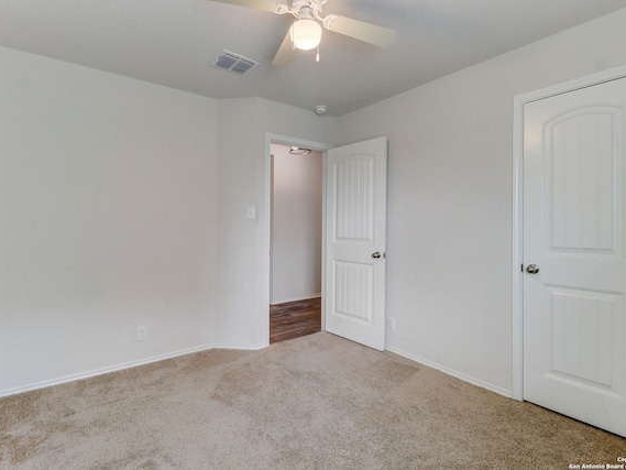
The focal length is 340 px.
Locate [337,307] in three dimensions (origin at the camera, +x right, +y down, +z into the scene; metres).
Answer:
(0.26, 0.77, 3.57)

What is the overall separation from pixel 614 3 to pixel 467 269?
5.67ft

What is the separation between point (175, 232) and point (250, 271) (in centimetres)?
74

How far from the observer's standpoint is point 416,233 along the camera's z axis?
9.56 feet

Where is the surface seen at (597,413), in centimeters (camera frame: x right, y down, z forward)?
(164, 103, 195)

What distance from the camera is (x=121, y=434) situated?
187 cm

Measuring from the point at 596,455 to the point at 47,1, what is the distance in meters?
3.71

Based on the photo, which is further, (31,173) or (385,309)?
(385,309)

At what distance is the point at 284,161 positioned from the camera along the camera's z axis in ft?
17.1

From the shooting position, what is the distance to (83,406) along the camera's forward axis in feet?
7.04

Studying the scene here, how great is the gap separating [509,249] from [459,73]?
1.38m

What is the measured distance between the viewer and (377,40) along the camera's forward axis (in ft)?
5.61

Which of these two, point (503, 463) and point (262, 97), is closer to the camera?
point (503, 463)

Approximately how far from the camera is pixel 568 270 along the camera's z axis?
2055mm

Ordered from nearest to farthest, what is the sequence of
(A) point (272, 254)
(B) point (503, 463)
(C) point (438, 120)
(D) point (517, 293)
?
(B) point (503, 463)
(D) point (517, 293)
(C) point (438, 120)
(A) point (272, 254)

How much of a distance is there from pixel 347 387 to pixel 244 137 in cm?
231

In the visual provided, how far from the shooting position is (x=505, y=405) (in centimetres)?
219

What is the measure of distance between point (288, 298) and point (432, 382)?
9.85 ft

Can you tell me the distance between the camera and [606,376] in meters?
1.92

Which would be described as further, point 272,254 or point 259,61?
point 272,254

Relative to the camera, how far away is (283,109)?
3303mm

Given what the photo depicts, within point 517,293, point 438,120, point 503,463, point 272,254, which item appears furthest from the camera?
point 272,254

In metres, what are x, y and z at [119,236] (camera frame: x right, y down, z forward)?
(-1.55, 0.01, 2.68)
